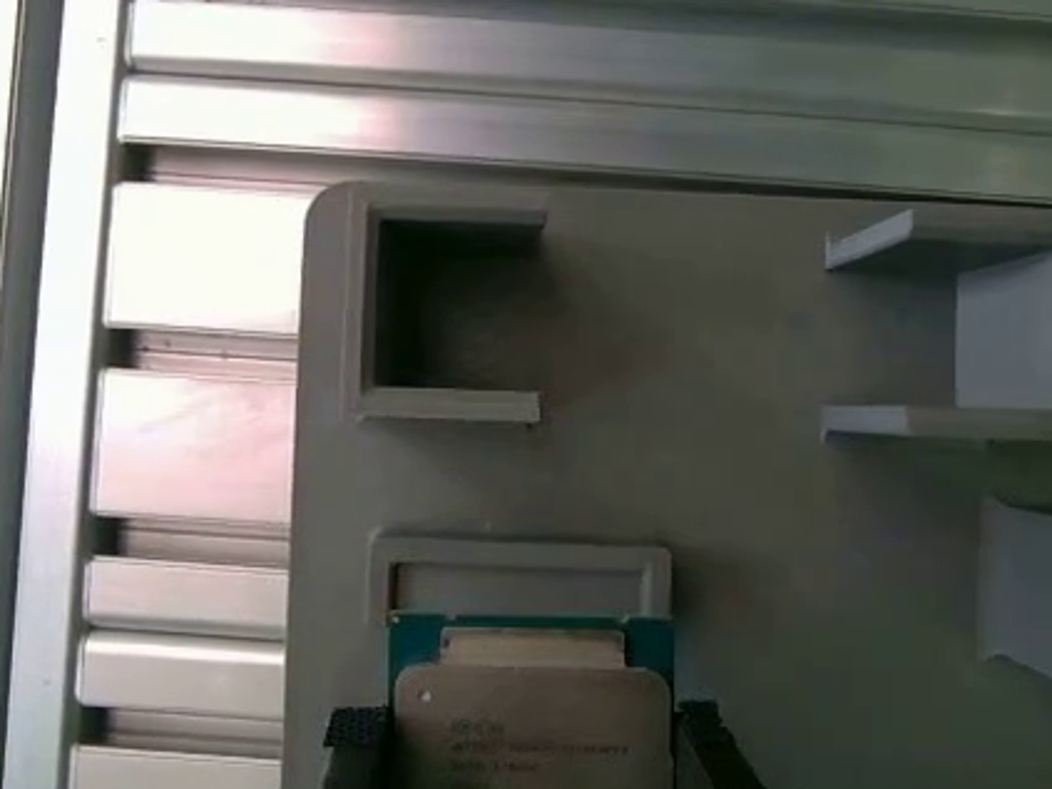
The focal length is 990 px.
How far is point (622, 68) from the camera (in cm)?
21.1
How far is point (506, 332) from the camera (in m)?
0.20
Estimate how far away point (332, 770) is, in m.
0.13
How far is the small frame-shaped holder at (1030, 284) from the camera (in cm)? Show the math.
Real size ≈ 3.6 cm
Opposite edges: (962, 439), (965, 222)
Size in pixels = √((965 - 962)² + (439 - 222)²) = 217 px
Distance from the camera = focal length · real size / size in pixels = 990 · 3.6 / 217 = 16.4 cm
